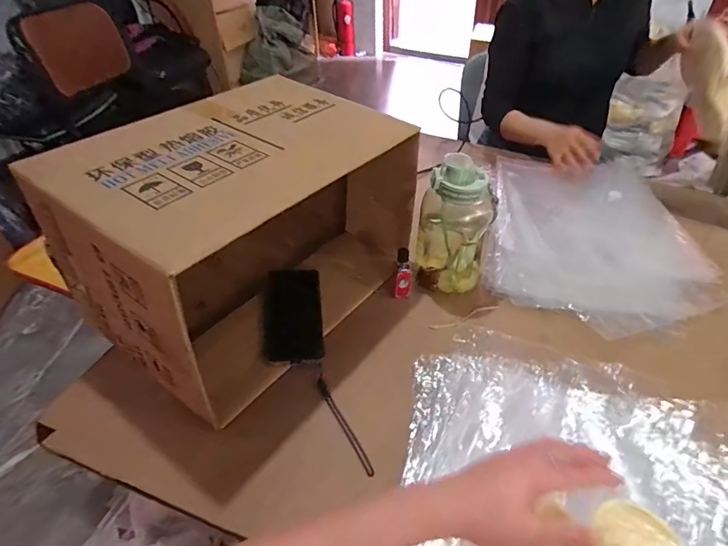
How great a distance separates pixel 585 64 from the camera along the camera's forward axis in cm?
106.3

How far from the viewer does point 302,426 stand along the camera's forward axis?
559mm

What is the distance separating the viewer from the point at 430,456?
524 millimetres

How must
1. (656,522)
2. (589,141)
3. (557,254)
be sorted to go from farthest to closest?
(589,141) → (557,254) → (656,522)

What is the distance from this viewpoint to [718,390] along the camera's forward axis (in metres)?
0.545

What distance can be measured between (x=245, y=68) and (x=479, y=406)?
8.617 feet

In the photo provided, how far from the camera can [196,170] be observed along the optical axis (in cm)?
51.6

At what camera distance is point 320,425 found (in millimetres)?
567

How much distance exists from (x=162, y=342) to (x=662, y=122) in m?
2.573

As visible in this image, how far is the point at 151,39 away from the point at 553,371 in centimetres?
258.0

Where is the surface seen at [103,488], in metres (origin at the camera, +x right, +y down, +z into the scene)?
(-0.632, 0.528, 1.177)

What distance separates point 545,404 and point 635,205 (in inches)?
22.03

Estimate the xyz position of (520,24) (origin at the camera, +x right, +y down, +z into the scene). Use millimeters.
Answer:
(364, -573, 1028)

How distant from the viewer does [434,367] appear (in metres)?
0.599

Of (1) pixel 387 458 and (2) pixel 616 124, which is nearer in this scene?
(1) pixel 387 458

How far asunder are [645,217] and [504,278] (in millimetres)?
371

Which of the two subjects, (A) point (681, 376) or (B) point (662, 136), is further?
(B) point (662, 136)

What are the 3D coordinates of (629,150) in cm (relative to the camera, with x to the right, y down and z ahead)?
(140.6, -64.4, 230.1)

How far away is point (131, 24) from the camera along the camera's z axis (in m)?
2.297

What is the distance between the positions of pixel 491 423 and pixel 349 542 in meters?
0.245

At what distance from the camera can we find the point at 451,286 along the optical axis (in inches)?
27.81

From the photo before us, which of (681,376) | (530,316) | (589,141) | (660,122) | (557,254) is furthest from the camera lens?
(660,122)

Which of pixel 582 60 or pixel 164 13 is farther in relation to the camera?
pixel 164 13
